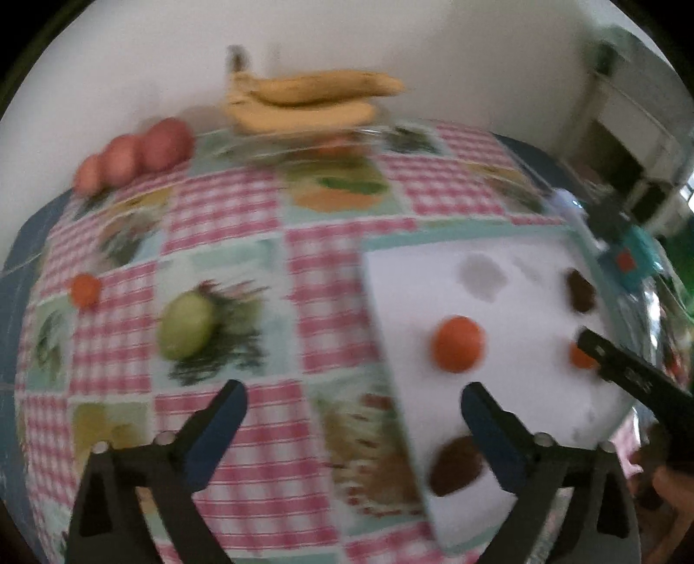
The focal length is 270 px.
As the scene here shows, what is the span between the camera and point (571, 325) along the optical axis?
21.2 centimetres

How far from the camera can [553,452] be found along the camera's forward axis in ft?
0.178

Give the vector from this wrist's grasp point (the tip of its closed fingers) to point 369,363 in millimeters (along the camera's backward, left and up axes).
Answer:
(-54, -13, -7)

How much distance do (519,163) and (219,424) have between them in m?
0.521

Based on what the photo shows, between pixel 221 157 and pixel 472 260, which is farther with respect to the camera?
pixel 221 157

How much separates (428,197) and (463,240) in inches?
2.74

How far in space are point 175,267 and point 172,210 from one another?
81 mm

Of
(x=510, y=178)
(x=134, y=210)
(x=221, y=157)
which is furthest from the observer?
(x=510, y=178)

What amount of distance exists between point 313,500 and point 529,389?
0.618 ft

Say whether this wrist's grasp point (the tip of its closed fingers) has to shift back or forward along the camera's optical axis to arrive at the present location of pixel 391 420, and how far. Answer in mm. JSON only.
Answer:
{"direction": "forward", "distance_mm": 38}

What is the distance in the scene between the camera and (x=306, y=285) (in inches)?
8.11

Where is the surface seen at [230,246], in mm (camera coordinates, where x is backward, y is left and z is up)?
(-211, 106, 51)

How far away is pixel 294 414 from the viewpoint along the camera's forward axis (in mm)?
164

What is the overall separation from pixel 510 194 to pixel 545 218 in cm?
5.9

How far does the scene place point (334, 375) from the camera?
0.179 m

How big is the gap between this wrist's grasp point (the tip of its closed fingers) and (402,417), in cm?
4.3

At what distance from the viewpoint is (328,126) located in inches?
8.83

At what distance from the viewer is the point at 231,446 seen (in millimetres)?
149

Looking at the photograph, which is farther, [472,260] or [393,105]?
[393,105]

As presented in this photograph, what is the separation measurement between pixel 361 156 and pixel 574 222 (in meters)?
0.322

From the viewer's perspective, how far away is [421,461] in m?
0.153

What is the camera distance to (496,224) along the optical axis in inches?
9.90

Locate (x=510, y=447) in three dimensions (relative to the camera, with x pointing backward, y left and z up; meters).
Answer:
(-0.064, -0.049, -0.044)

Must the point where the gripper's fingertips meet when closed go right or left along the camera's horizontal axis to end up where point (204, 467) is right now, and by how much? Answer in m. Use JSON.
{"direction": "left", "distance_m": 0.047}

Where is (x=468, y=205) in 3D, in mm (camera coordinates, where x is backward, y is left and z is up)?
(-259, -128, 109)

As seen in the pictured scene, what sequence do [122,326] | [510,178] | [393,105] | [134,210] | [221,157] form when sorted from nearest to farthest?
1. [122,326]
2. [134,210]
3. [221,157]
4. [510,178]
5. [393,105]

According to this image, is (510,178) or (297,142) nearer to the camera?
(297,142)
